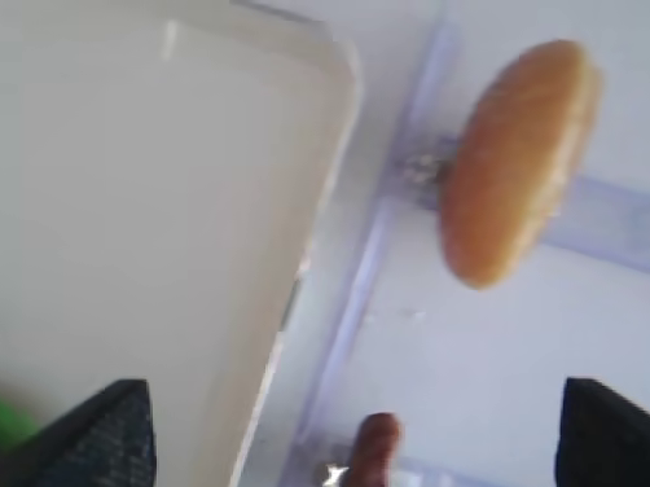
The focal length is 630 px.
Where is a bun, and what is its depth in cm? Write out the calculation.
Pixel: (530, 123)
Edge pixels: (458, 277), (572, 42)
Span in the image = √((572 - 458)² + (277 - 42)²) = 261 px
Real span ≈ 8.8 cm
Distance = focal length · real span / span in the image = 630 · 8.8 / 261 = 21.2 cm
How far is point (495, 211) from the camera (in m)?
0.207
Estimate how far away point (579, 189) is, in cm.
28.8
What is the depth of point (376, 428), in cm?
24.3
